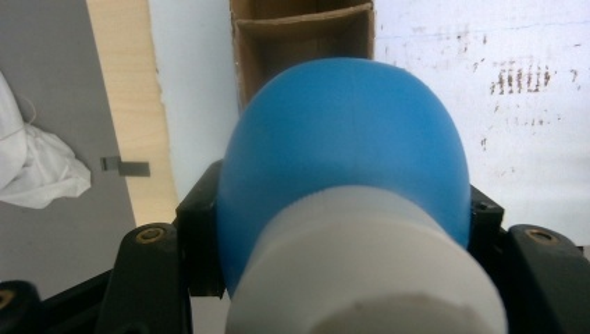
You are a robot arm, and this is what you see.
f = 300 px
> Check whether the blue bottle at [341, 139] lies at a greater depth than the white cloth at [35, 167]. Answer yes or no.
No
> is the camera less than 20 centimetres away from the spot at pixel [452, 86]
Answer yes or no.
No
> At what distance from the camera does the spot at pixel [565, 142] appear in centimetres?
39
